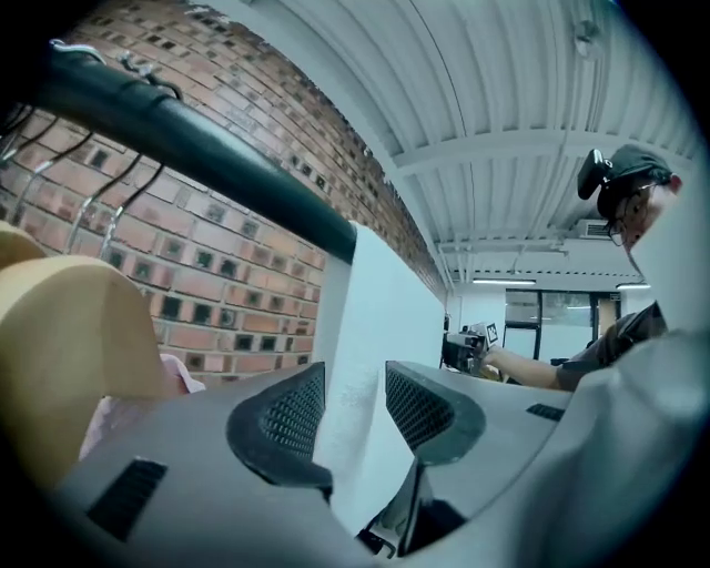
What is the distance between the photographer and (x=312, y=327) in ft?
1.93

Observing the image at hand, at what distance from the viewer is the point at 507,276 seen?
2974 millimetres

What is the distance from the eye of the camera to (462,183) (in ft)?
4.60

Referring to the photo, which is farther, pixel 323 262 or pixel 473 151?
pixel 473 151

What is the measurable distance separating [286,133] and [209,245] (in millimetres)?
465

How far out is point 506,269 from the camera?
2899 mm

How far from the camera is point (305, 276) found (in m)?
0.56

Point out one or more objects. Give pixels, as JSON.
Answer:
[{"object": "cloth", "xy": [382, 322]}, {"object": "rail", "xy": [200, 149]}]

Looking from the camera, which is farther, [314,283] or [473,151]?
[473,151]

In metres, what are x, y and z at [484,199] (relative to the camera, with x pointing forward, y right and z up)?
(1.488, 1.458, 0.926)

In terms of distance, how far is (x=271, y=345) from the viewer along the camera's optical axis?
1.495ft

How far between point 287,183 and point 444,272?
10.863 feet

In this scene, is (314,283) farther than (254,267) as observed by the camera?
Yes

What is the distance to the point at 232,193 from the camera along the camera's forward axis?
0.06 meters

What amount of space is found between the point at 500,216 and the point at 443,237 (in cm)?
94.0

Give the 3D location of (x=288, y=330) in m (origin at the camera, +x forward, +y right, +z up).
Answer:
(0.509, -0.210, -0.157)

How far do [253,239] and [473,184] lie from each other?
1981 mm

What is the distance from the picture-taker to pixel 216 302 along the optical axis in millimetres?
341
